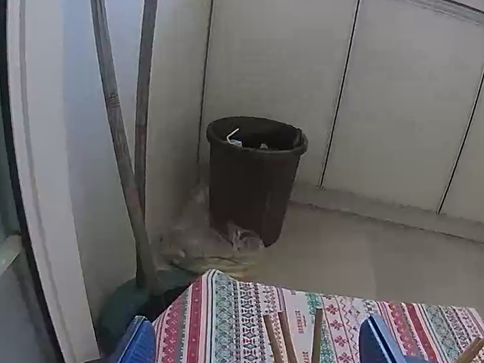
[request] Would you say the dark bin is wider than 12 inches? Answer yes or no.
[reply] no
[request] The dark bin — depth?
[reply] around 37.9 inches
